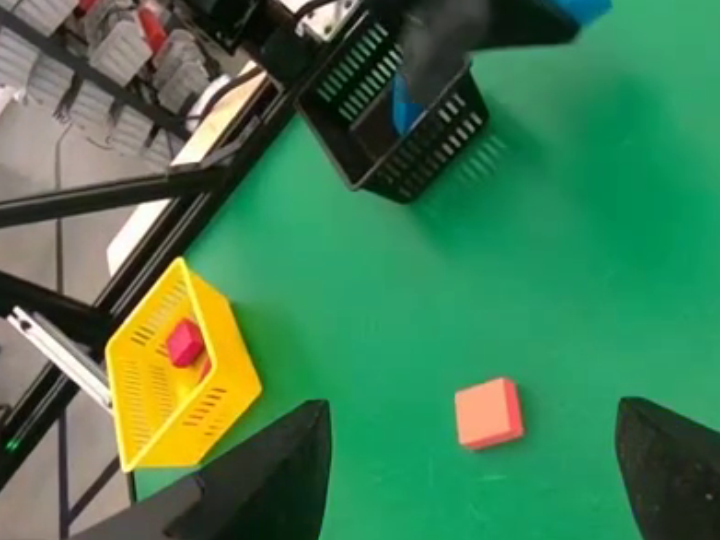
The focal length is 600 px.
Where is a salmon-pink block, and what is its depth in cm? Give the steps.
Position in the image: (490, 426)
Edge pixels: (483, 384), (493, 444)
Size in pixels = √((493 − 483)² + (444 − 384)²) = 61 px
Physical size ≈ 3.1 cm
Distance = focal length × physical size / size in pixels = 600 × 3.1 / 61 = 30.5 cm
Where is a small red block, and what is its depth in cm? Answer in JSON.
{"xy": [183, 343], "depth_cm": 49.4}
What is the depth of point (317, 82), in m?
0.473
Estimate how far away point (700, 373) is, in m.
0.261
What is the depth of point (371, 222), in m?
0.443
